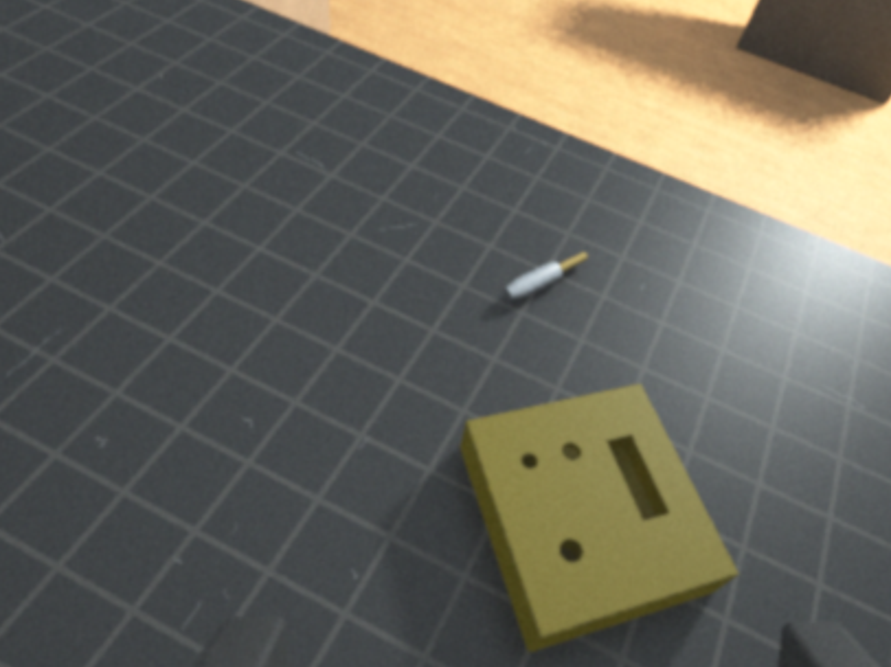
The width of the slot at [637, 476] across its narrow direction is 0.010 metres.
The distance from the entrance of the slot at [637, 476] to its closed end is 0.010 metres.
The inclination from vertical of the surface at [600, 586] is 90 deg.
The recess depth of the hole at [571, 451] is 0.003 metres.
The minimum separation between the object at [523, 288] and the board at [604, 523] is 0.059 metres.
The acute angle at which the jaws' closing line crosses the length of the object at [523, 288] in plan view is 37 deg.
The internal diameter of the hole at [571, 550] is 0.008 metres.
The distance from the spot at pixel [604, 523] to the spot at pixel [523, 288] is 0.109 metres.
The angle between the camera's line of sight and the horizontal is 53 deg.
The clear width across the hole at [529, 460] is 0.006 metres.
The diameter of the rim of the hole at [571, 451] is 0.007 metres.
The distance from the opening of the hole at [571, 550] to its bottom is 0.008 metres.
